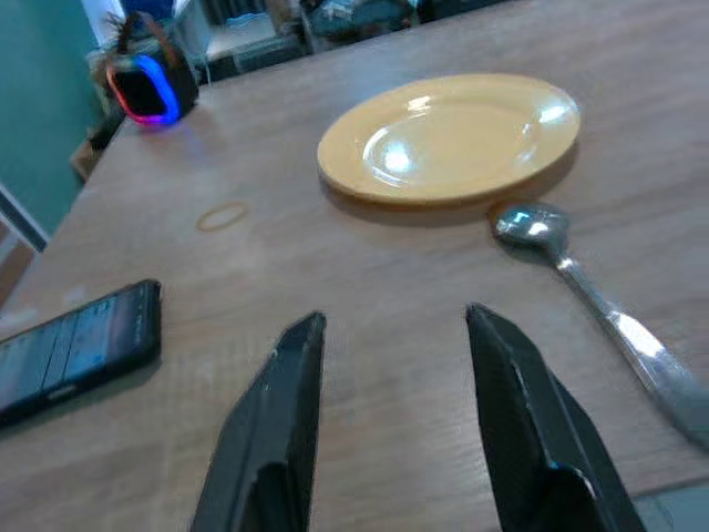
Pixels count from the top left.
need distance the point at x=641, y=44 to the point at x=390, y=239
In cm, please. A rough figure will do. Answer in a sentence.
The estimated distance from the point at x=390, y=239 to the point at x=641, y=44 is 37 centimeters.
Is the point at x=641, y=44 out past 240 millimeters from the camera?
yep
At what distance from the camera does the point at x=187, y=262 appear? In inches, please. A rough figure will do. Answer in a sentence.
The camera sees the point at x=187, y=262 at a depth of 14 inches.
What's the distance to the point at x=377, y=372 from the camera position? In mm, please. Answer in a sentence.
From the lens, the point at x=377, y=372 is about 228 millimeters away.
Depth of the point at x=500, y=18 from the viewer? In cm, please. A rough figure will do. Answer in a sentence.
The distance between the lens and the point at x=500, y=18 is 64 centimeters.
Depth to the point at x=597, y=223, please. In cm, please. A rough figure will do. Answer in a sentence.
The point at x=597, y=223 sits 27 centimeters from the camera.
